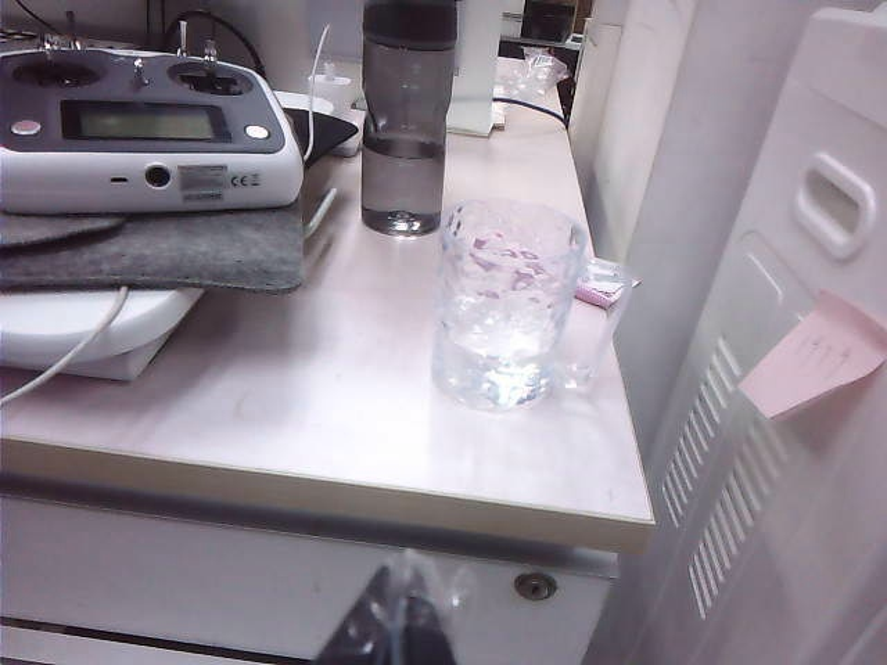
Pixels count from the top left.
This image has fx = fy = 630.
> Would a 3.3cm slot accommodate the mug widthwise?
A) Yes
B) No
B
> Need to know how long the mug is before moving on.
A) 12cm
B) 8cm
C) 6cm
A
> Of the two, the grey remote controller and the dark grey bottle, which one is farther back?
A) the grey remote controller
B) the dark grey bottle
B
